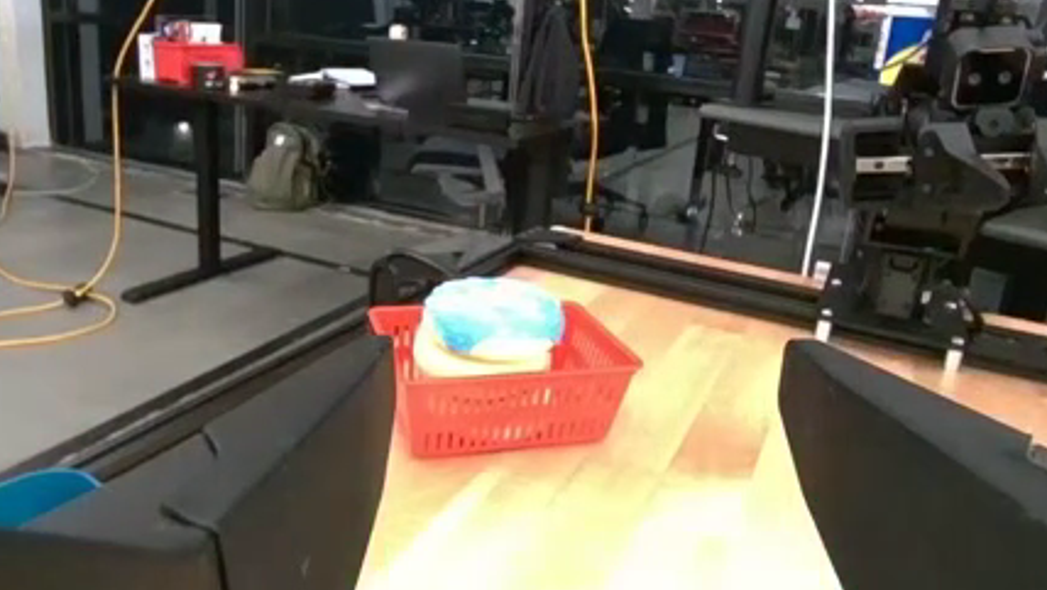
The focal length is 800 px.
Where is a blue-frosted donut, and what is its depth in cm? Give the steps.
Pixel: (492, 314)
Endpoints: (426, 318), (561, 318)
Size in the image = 561 − 426 = 135 px
Real size ≈ 8.1 cm
Distance = focal length × real size ÷ size in the image = 800 × 8.1 ÷ 135 = 48.0 cm
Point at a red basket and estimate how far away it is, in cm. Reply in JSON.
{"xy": [466, 414], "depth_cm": 46.0}
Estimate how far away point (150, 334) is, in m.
2.572
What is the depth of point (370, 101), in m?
2.568
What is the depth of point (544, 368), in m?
0.478
